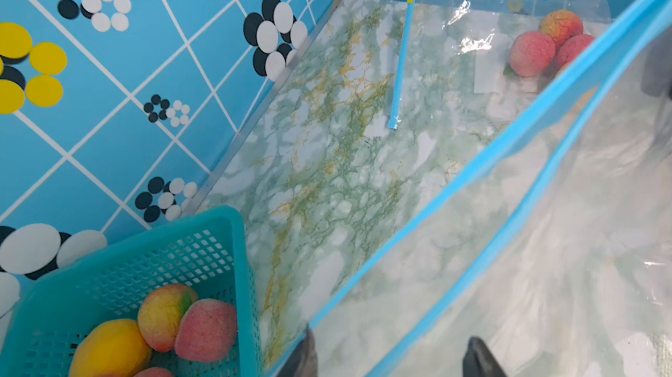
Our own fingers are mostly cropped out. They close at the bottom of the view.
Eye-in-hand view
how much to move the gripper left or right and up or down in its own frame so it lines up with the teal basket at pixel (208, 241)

22.0 cm left, 20.9 cm down

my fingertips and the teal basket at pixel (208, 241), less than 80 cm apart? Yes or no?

yes

